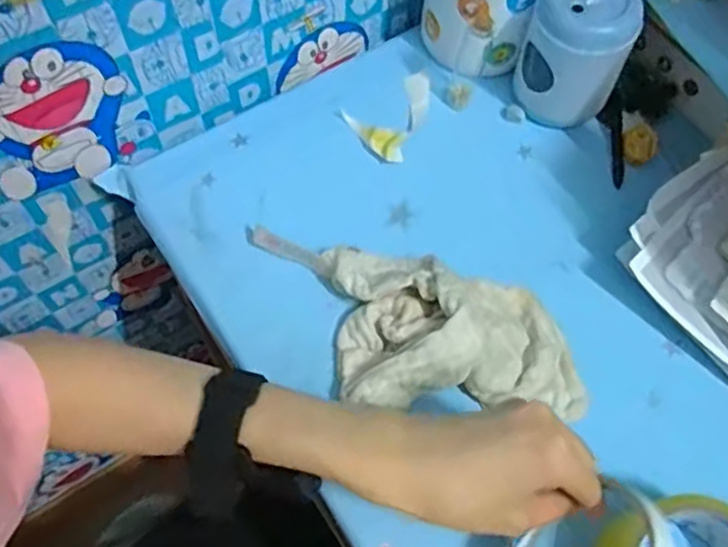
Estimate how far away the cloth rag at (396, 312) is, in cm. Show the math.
Opposite edges: (247, 231), (582, 416)
Physical span ≈ 24.2 cm
Span in the image = √((582 − 247)² + (416 − 231)²) = 383 px
Focal length ≈ 670 px
Depth = focal length × physical span / span in the image = 670 × 24.2 / 383 = 42.3 cm
